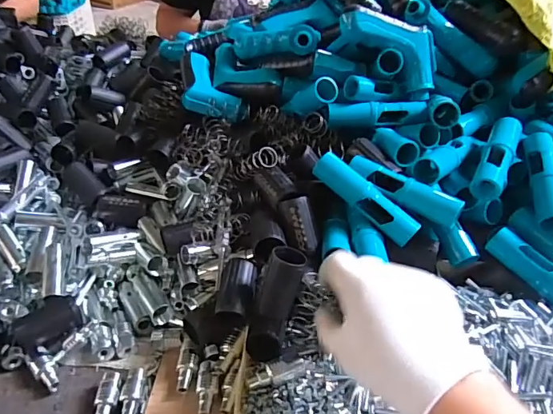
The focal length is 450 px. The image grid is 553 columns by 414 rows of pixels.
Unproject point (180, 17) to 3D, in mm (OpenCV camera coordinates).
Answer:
(-332, -656, 1554)

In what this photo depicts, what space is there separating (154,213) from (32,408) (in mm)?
252

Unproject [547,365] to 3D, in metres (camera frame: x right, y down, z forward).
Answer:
(0.215, 0.126, 0.368)

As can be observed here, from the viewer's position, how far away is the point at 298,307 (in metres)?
0.426

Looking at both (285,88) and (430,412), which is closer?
(430,412)

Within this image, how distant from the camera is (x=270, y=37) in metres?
0.597

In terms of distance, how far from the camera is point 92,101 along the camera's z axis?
692mm

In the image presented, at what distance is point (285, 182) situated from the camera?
49.3 cm

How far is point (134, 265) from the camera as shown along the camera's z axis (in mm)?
529

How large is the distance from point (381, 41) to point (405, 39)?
0.029 m

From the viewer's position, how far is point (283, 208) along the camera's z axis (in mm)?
471

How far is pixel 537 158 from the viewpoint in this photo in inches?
19.51

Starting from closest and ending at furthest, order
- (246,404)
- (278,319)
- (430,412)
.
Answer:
(430,412) → (246,404) → (278,319)

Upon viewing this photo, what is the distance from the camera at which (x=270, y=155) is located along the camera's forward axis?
531 millimetres

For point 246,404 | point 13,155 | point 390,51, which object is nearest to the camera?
point 246,404

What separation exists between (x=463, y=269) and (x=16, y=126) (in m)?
0.640

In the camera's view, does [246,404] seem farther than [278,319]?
No

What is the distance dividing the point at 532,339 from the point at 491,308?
44 millimetres

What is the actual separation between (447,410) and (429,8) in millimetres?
486

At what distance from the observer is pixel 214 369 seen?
43.2 cm

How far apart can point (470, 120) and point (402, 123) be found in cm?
8.9

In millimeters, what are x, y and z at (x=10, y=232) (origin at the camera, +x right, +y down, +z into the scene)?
(-330, 32, 552)

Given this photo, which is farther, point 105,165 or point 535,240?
point 105,165
